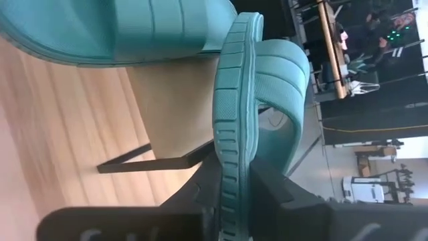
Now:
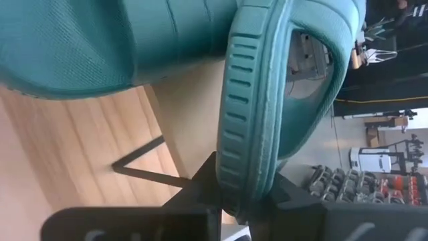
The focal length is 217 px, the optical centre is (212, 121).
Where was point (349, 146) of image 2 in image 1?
[341, 175]
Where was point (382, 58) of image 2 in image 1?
[366, 90]
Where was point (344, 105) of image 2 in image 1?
[334, 134]
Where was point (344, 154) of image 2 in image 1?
[337, 183]
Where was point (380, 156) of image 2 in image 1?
[373, 186]
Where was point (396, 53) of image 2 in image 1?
[378, 86]
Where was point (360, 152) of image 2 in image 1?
[353, 182]
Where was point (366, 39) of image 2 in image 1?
[349, 71]
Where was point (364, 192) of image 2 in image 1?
hidden
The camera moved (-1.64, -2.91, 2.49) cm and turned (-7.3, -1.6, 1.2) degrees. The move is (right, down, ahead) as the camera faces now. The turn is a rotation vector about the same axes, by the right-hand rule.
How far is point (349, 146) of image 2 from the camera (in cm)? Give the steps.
Same point in image 1: (341, 175)
Lens distortion: small
With the camera's turn undone = (341, 175) rotated by (7.3, 1.6, -1.2) degrees = (347, 144)
Shift in x = 347 - 349 = -2 px, too small to triangulate
Depth by eye ≈ 481.4 cm
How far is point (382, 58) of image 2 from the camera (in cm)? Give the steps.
Same point in image 1: (366, 90)
Lens distortion: small
With the camera's turn undone = (366, 90) rotated by (7.3, 1.6, -1.2) degrees = (379, 57)
Shift in x = 379 - 382 = -3 px, too small to triangulate
Depth by eye ≈ 291.0 cm
